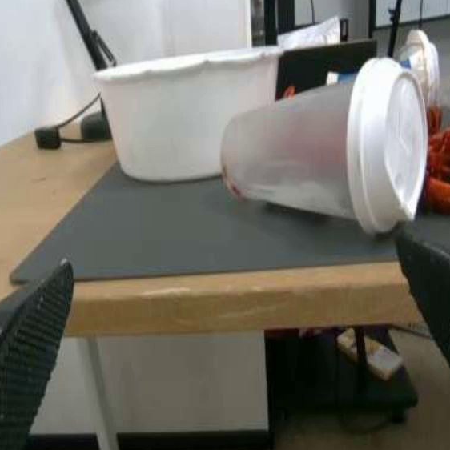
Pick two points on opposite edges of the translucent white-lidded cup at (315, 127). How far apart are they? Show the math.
Physical size ≈ 13.2 cm
Edges: (252, 110), (427, 159)
Apparent size = sqrt((427 - 252)^2 + (159 - 110)^2) = 182 px
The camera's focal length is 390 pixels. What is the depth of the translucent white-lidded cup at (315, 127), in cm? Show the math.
Distance = focal length * physical size / apparent size = 390 * 13.2 / 182 = 28.3 cm
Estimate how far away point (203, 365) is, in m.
1.065
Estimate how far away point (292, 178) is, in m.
0.288
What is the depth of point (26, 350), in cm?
9.0
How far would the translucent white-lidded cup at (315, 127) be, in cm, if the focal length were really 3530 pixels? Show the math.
Distance = focal length * physical size / apparent size = 3530 * 13.2 / 182 = 256.0 cm
